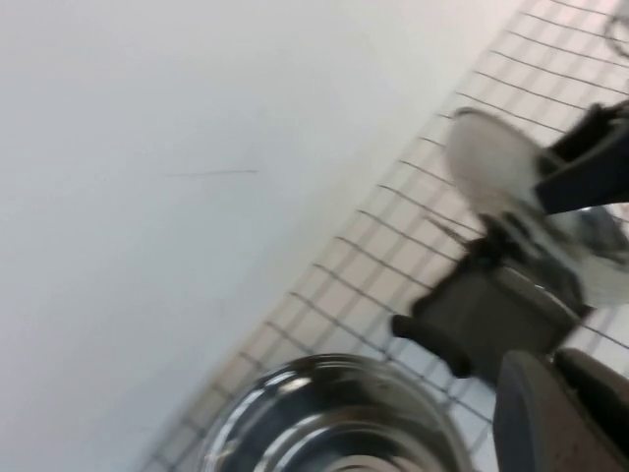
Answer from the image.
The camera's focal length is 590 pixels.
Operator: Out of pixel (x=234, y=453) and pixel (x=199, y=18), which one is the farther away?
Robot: Pixel (x=234, y=453).
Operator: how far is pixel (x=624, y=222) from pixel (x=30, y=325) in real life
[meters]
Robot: 0.626 metres.
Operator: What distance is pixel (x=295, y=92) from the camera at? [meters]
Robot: 0.595 metres.
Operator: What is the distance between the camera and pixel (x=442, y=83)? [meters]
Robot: 0.815 metres.
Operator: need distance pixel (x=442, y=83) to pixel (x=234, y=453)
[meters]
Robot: 0.551 metres.
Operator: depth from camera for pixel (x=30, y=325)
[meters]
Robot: 0.478 metres.
